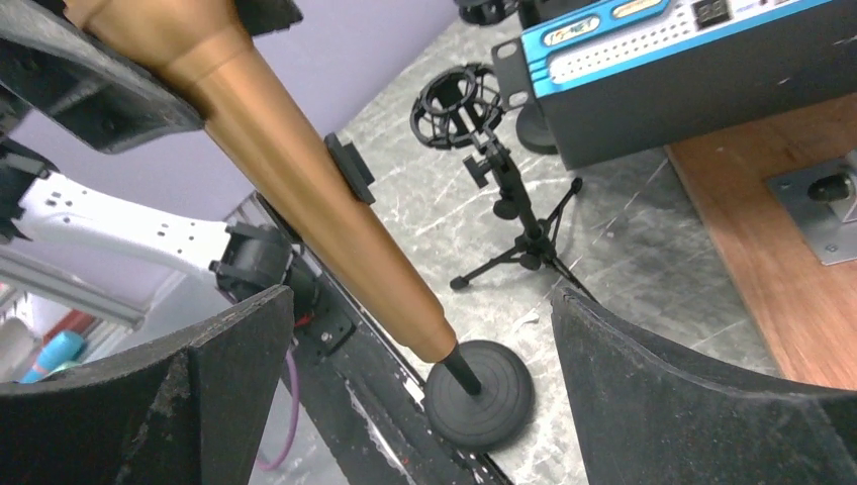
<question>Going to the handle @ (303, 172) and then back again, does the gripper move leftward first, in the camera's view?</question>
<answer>yes</answer>
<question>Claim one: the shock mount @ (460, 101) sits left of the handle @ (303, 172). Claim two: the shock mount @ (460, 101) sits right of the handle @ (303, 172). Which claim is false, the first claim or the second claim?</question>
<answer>the first claim</answer>
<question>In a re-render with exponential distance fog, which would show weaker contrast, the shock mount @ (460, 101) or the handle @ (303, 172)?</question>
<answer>the shock mount</answer>
